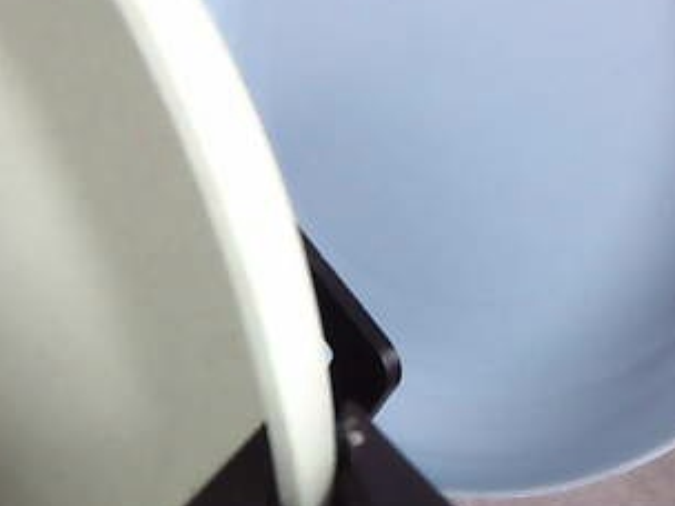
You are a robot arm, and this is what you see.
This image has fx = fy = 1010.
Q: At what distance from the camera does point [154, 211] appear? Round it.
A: 13 cm
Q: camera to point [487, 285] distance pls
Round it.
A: 24 cm
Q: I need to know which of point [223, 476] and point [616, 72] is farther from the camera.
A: point [616, 72]
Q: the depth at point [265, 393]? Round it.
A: 10 cm
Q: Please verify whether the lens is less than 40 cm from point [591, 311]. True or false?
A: true
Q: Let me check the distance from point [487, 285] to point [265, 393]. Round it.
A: 15 cm
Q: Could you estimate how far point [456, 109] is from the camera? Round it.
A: 24 cm
